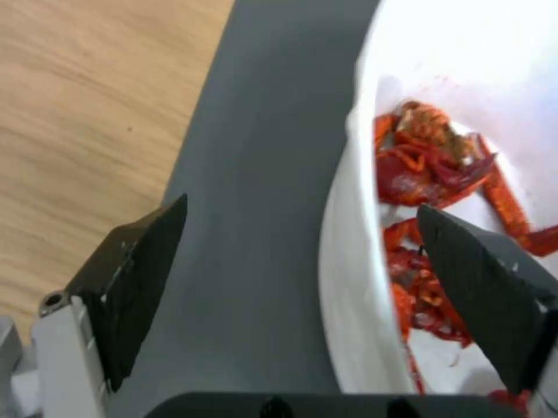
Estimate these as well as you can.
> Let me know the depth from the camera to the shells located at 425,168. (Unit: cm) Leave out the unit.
15.9
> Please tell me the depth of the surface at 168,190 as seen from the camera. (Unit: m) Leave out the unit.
0.165
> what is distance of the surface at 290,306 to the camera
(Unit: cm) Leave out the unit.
16.0
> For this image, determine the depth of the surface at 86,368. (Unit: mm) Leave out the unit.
63
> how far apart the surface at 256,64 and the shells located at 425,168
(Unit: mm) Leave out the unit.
122
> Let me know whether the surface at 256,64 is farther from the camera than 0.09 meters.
yes
